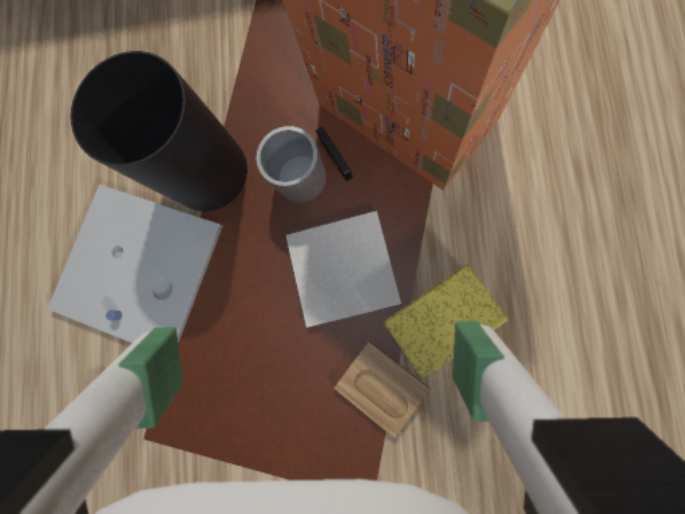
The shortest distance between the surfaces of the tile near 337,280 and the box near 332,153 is 1.6 inches.
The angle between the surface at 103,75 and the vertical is 0 degrees.
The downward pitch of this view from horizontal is 79 degrees.
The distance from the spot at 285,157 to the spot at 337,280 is 5.7 inches.
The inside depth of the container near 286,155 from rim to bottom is 2.4 inches.
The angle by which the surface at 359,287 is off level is 0 degrees.
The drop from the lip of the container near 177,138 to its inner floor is 5.5 inches.
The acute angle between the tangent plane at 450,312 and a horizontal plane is 0 degrees.
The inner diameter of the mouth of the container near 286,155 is 2.0 inches.
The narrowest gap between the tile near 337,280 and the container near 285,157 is 1.2 inches.
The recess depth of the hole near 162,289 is 0.2 inches.
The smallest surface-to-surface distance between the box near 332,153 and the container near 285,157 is 0.4 inches.
